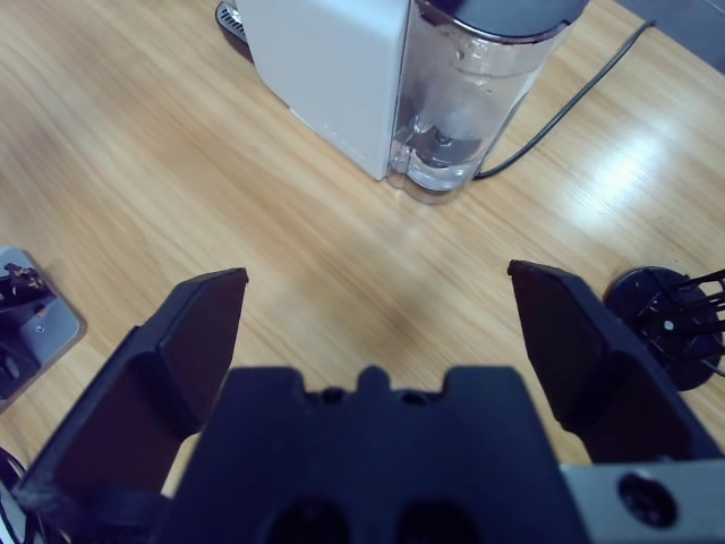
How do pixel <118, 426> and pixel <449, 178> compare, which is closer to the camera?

pixel <118, 426>

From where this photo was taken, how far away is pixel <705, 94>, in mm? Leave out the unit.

385

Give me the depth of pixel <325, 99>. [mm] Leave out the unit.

285

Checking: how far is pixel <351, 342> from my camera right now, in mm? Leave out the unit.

283

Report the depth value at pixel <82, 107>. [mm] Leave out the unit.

337

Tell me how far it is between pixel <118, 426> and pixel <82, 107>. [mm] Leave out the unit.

427

